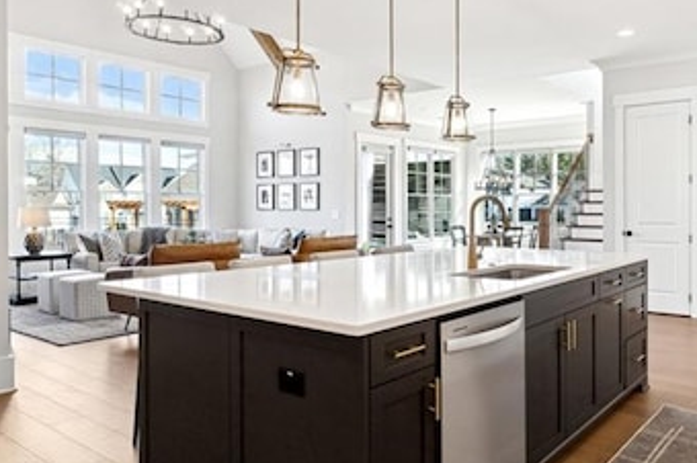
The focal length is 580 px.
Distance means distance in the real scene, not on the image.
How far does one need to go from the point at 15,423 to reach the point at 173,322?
1905mm

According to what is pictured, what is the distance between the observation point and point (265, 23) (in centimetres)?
525

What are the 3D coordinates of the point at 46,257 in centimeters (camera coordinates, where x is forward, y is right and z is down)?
(796, -363, 32)

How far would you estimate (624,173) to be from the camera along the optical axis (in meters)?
5.90

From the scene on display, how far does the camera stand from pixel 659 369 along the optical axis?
3.82m

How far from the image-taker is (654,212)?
225 inches

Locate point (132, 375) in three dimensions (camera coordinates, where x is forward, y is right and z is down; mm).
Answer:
(4434, -1471, 1023)

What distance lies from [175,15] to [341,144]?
10.1 ft

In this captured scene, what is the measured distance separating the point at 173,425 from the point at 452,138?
2.29 metres

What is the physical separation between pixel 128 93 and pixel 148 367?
823 cm

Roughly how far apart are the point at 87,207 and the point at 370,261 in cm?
723

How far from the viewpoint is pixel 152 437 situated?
2.37m

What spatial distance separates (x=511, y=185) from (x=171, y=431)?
35.9 ft

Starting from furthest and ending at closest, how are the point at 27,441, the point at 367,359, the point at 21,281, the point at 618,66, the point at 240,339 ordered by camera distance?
the point at 21,281 → the point at 618,66 → the point at 27,441 → the point at 240,339 → the point at 367,359

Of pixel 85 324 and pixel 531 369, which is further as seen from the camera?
pixel 85 324

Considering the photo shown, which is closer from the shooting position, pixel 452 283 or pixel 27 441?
pixel 452 283

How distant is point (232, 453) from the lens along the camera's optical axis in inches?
79.1

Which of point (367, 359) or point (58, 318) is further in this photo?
point (58, 318)

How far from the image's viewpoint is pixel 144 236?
896cm

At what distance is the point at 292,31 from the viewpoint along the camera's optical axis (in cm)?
569

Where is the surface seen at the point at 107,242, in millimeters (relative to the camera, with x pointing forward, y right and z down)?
(8131, -2992, 144)

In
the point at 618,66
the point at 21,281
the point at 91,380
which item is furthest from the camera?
the point at 21,281

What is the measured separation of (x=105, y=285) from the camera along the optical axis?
274 centimetres
